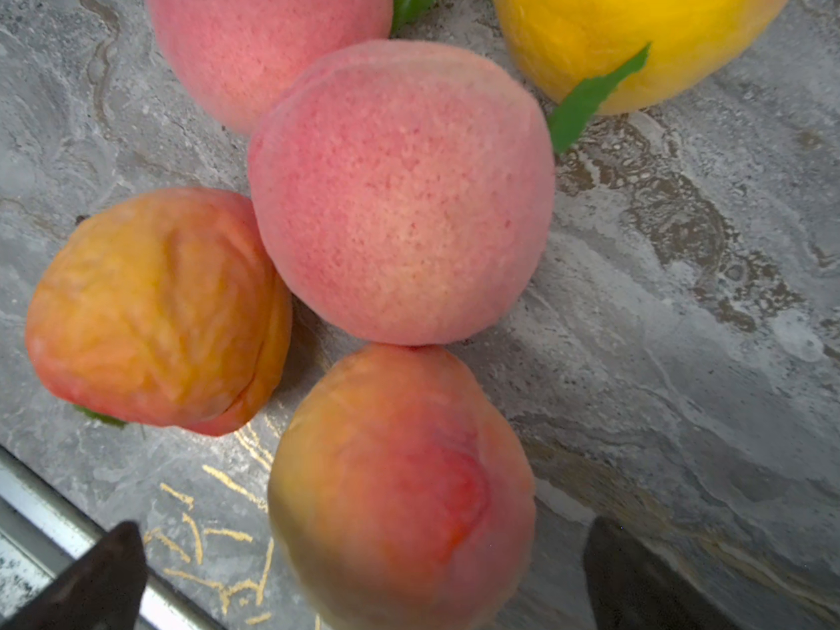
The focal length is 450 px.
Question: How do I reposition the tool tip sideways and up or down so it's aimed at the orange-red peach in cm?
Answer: 0.5 centimetres to the right and 1.4 centimetres up.

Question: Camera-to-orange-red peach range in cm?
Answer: 8.8 centimetres.

